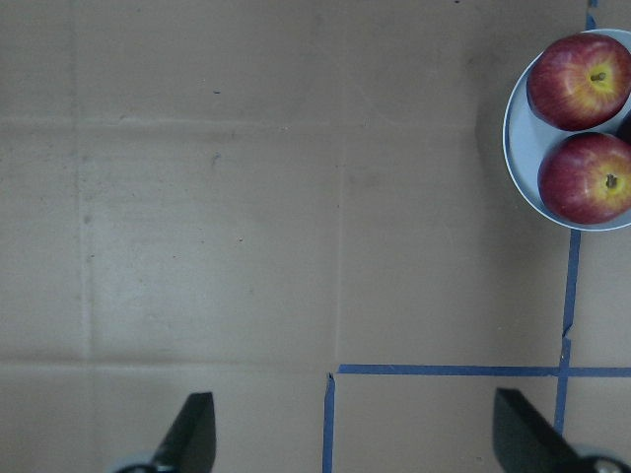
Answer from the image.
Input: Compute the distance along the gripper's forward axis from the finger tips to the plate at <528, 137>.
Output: Looks like 282 mm.
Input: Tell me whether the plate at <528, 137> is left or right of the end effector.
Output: I'm going with right.
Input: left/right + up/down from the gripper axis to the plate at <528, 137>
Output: Shift 186 mm to the right and 126 mm up.
